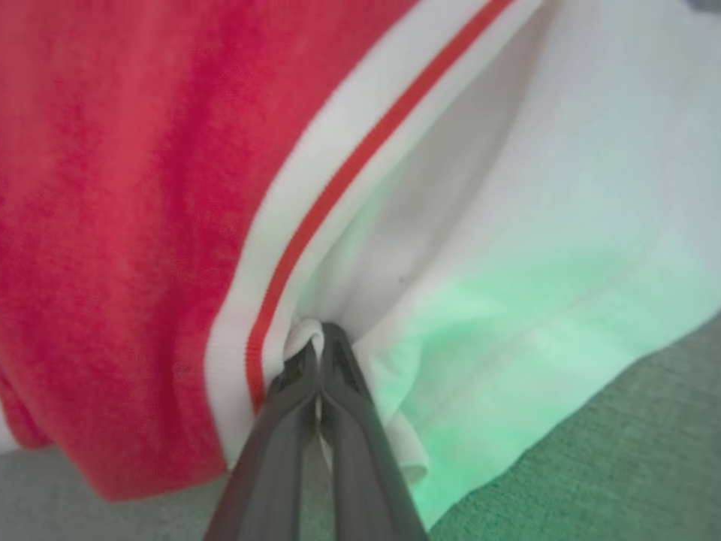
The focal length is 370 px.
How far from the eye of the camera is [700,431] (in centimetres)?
8.3

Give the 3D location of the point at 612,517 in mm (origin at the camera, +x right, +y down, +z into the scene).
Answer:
(58, 57, 85)

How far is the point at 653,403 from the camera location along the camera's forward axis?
85 mm

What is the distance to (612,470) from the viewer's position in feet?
0.283

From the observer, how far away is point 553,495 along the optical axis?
87 millimetres

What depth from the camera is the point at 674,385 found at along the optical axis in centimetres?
8.4

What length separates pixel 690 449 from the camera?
83mm

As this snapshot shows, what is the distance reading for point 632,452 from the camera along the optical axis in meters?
0.086

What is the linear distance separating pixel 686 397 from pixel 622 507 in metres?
0.029

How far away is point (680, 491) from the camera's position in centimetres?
8.3

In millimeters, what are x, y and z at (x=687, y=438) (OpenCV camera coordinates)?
(71, 37, 84)

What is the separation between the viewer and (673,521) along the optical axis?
83 mm

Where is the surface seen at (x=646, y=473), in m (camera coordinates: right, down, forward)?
(0.064, 0.046, 0.085)
